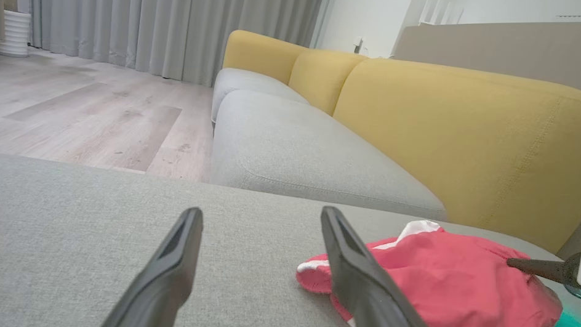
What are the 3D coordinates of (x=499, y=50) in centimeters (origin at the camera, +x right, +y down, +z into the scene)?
(76.8, -41.6, 120.5)

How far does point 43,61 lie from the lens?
248.2 cm

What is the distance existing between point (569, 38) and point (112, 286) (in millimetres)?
1311

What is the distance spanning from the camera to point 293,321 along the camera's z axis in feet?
0.733

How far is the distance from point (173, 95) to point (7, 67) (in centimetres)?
121.9

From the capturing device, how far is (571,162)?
2.287 ft

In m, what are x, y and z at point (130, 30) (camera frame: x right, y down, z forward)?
(-1.705, -1.422, 3.153)

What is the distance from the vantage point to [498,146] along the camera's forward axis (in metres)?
0.748

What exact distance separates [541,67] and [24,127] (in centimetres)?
199.4

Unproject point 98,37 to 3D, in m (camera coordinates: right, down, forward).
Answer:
(-2.050, -1.351, 3.111)

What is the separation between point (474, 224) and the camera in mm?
759

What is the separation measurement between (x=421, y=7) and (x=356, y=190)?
5.212 ft

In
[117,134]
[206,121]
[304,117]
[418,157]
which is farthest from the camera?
[206,121]

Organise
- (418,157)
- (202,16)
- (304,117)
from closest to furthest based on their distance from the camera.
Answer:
(418,157) → (304,117) → (202,16)

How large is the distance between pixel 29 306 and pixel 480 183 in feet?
2.839

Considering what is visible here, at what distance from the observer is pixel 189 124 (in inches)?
76.28

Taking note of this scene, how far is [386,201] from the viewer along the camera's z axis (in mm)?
696

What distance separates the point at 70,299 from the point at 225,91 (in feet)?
5.328

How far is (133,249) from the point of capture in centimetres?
24.5

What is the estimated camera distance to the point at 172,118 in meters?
1.957

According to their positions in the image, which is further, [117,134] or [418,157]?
[117,134]

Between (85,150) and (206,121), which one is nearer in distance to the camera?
(85,150)

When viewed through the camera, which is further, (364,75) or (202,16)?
(202,16)
